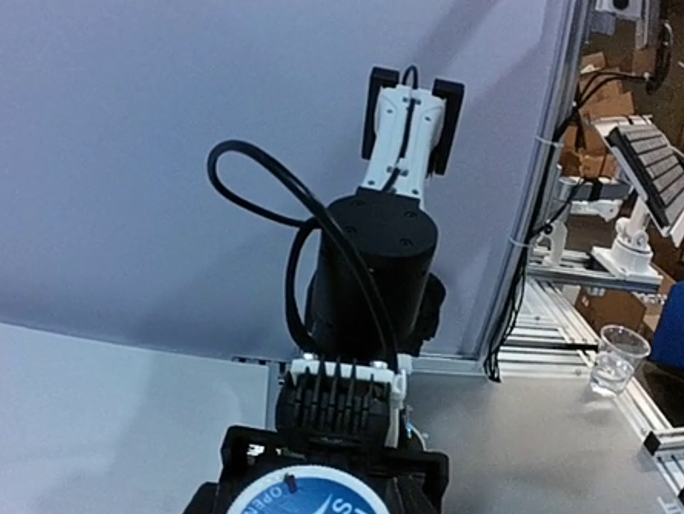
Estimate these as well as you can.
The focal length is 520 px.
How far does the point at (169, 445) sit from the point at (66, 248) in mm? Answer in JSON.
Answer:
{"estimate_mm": 319}
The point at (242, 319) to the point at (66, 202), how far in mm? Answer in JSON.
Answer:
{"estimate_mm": 298}
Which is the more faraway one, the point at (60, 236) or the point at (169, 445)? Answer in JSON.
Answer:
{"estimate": "point at (60, 236)"}
